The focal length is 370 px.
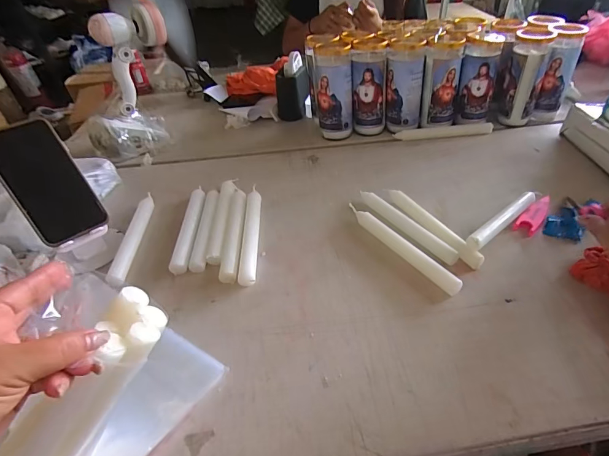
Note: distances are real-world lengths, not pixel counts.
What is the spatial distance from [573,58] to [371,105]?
0.47m

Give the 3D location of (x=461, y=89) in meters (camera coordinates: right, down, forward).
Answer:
(0.339, -0.298, 0.766)

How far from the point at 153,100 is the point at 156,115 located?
9.9 cm

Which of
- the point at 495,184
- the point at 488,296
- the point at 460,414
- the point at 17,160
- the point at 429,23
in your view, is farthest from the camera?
the point at 429,23

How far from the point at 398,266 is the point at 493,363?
0.17 m

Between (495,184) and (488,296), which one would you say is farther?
(495,184)

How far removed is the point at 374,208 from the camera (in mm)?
584

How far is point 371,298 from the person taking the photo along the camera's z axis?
1.544ft

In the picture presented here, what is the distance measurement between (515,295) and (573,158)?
435 mm

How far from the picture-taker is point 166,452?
0.37 metres

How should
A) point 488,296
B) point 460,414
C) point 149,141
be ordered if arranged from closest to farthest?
point 460,414
point 488,296
point 149,141

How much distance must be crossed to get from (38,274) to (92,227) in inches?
10.98

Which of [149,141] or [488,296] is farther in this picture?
[149,141]

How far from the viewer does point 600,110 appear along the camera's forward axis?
0.68 meters

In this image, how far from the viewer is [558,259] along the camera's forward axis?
0.48 metres

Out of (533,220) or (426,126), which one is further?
(426,126)

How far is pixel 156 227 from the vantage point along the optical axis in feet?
2.06

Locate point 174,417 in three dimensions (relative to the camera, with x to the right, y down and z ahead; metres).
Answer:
(-0.126, 0.187, 0.384)

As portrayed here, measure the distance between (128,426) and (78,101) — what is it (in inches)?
69.25

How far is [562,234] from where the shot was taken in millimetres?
514

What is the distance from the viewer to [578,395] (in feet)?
1.15

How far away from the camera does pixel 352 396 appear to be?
15.07 inches

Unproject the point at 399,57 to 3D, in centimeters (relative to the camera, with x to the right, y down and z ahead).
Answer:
(20.3, -36.2, 77.2)
